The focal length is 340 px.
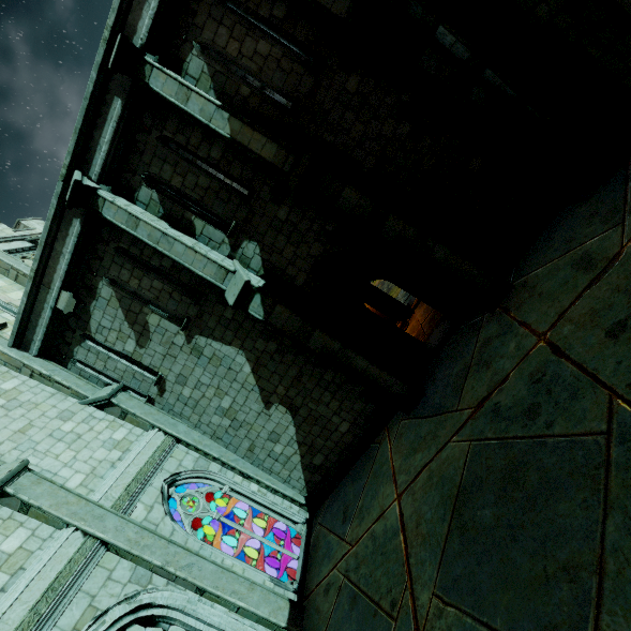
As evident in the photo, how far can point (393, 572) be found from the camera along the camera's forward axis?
241 inches

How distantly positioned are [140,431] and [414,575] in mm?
8331

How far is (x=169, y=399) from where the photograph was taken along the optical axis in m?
10.7

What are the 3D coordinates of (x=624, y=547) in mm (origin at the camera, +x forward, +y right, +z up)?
(3292, 2996, -2253)

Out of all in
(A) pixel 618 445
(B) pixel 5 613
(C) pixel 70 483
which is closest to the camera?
(A) pixel 618 445

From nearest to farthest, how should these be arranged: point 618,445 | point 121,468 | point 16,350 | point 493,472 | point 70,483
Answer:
point 618,445 → point 493,472 → point 70,483 → point 121,468 → point 16,350

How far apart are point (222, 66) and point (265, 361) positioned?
7.26 meters

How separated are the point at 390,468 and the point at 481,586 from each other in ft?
11.9

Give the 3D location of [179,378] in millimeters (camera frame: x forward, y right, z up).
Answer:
(10459, -4070, -1885)

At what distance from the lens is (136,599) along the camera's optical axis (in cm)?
714

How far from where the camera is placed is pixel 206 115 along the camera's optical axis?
7597 millimetres

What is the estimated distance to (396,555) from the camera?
6268 mm

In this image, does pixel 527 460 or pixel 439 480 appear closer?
pixel 527 460

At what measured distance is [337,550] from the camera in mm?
8297

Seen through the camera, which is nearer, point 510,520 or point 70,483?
point 510,520

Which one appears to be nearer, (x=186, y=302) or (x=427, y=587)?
(x=427, y=587)

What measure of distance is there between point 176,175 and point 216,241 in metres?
1.84

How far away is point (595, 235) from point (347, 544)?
8194 mm

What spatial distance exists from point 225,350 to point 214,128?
5689mm

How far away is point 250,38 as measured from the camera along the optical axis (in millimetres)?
7410

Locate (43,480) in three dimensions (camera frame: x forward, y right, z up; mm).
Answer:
(7697, -5884, -3564)

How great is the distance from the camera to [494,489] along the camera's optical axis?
16.6 ft

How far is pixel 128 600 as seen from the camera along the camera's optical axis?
7036 millimetres
